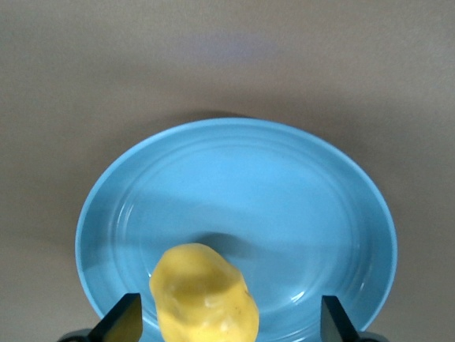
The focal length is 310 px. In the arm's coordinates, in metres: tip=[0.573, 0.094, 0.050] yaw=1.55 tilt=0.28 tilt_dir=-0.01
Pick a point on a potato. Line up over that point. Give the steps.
Potato: at (207, 315)
Spot straight below the gripper: (234, 288)
Error right in the picture ≈ -0.015 m
Error up in the picture ≈ -0.007 m
Picture right, in the arm's axes = (cos(yaw), sin(yaw)) = (cos(1.55), sin(1.55)) = (0.021, 1.000)
Picture up, in the arm's axes = (-sin(yaw), cos(yaw)) = (-1.000, 0.021)
Move = error right · picture right + error up · picture up = -0.015 · (0.021, 1.000) + (-0.007) · (-1.000, 0.021) = (0.007, -0.015) m
Target = tip + move = (0.573, 0.094) + (0.007, -0.015) = (0.580, 0.079) m
Length of the move = √(0.007² + (-0.015)²) = 0.017 m
Lined up before the move (within 0.02 m)? 0.017 < 0.02, so yes
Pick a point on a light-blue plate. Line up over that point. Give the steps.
Light-blue plate: at (316, 206)
Spot straight below the gripper: (234, 288)
Error right in the picture ≈ 0.050 m
Error up in the picture ≈ 0.035 m
Picture right, in the arm's axes = (cos(yaw), sin(yaw)) = (cos(1.55), sin(1.55)) = (0.021, 1.000)
Picture up, in the arm's axes = (-sin(yaw), cos(yaw)) = (-1.000, 0.021)
Move = error right · picture right + error up · picture up = 0.050 · (0.021, 1.000) + 0.035 · (-1.000, 0.021) = (-0.034, 0.051) m
Target = tip + move = (0.573, 0.094) + (-0.034, 0.051) = (0.539, 0.145) m
Length of the move = √((-0.034)² + 0.051²) = 0.061 m
Lined up before the move (within 0.02 m)? 0.061 ≥ 0.02, so no
